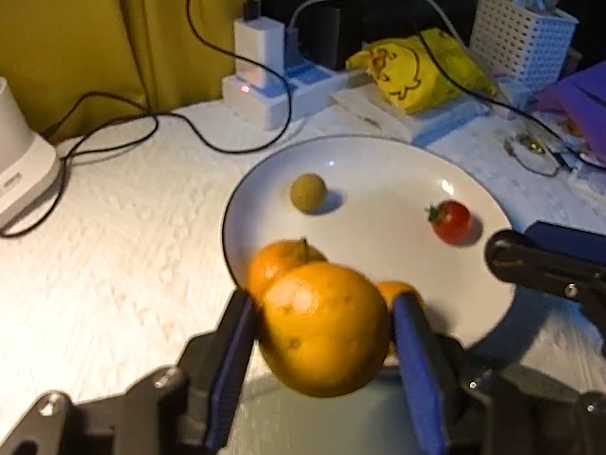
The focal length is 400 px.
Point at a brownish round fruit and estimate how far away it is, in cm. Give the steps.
Location: (308, 192)
Edge pixels: (295, 208), (320, 176)
Size in pixels = √((320 − 295)² + (208 − 176)²) = 41 px
Actual size ≈ 2.6 cm
Depth = focal length × actual size / size in pixels = 400 × 2.6 / 41 = 25.4 cm
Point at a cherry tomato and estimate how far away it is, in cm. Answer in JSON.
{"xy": [450, 220], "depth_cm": 24.1}
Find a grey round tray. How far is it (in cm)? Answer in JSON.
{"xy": [272, 435], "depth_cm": 16.1}
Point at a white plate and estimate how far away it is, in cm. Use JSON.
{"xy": [376, 186], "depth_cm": 28.6}
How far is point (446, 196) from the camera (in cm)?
27.5
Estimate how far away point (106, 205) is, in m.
0.26
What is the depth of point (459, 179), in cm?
27.3
